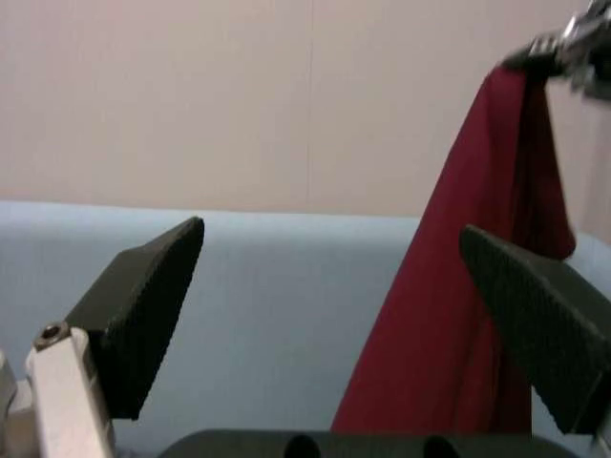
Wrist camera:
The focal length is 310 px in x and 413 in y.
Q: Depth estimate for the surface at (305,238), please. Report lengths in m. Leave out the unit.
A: 0.475
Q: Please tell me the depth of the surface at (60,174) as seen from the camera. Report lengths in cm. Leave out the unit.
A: 63.9
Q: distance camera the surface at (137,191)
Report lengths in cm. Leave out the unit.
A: 65.7
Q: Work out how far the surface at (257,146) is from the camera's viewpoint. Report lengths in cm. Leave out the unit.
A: 65.9
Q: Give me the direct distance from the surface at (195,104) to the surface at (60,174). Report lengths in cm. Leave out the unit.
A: 30.0
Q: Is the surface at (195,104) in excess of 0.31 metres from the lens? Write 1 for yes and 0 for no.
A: 1
